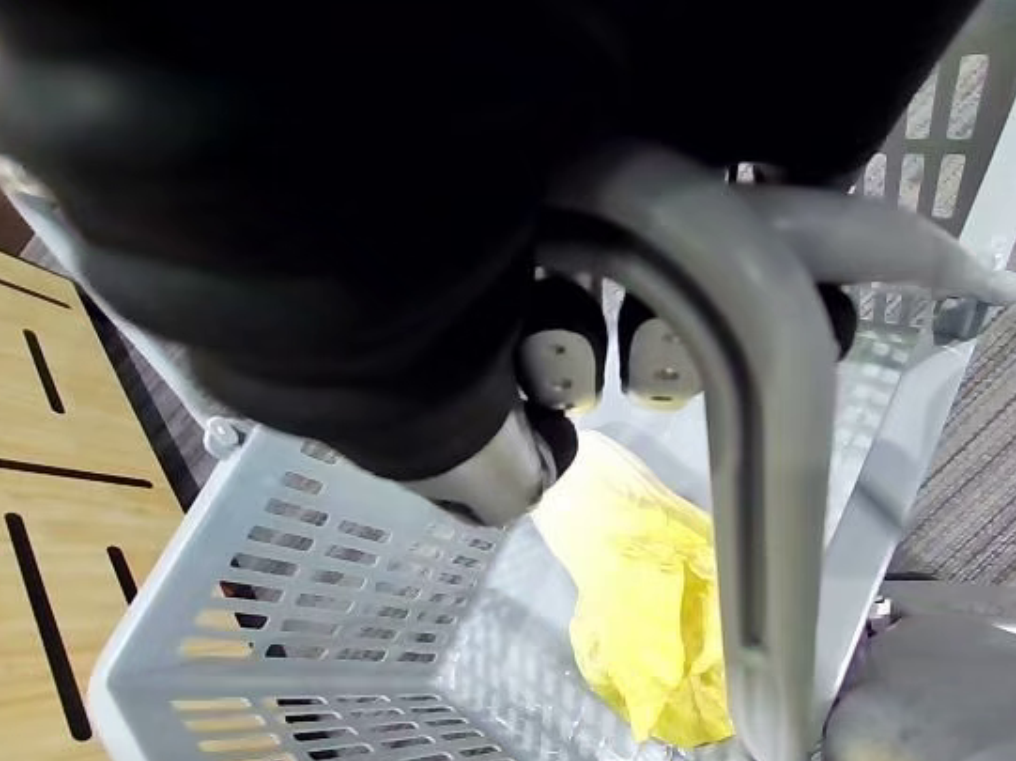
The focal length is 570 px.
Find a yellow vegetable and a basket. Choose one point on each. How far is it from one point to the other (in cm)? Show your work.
Yellow vegetable: pixel (635, 545), depth ≈ 31.4 cm
Basket: pixel (338, 673), depth ≈ 32.1 cm
Difference across the image ≈ 18.3 cm
Depth difference = 32.1 − 31.4 = 0.7 cm
Total distance = √(difference across the image² + depth difference²) = √(18.3² + 0.7²) = 18.3 cm
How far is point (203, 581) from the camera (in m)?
0.266
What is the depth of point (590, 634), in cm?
32.1
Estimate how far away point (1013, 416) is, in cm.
55.5
